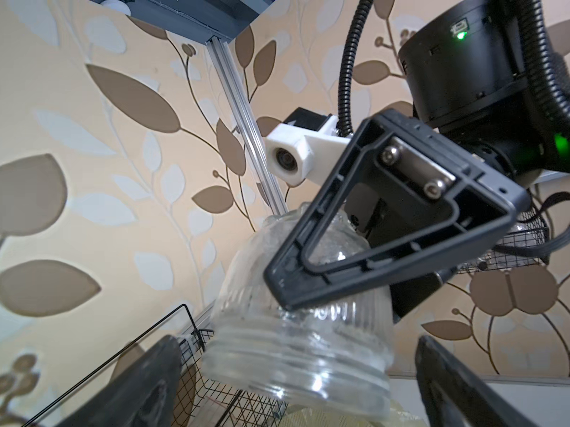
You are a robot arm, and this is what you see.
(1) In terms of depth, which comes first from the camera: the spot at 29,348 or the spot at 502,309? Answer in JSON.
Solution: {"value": "spot at 29,348"}
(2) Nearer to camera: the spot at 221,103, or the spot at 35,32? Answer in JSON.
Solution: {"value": "spot at 35,32"}
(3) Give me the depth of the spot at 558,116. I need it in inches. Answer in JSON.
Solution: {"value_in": 4.7}
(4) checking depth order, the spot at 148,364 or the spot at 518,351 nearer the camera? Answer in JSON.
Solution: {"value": "spot at 148,364"}
